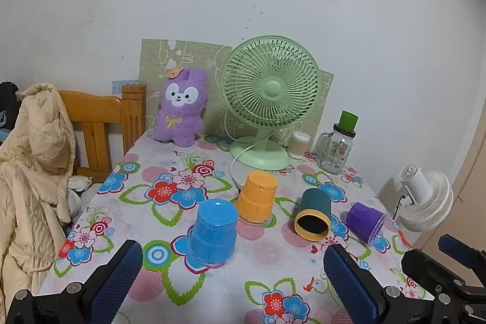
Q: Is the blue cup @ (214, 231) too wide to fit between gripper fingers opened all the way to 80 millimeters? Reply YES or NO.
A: NO
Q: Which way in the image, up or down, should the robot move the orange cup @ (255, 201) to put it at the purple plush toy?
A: up
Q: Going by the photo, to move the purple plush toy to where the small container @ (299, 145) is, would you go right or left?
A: right
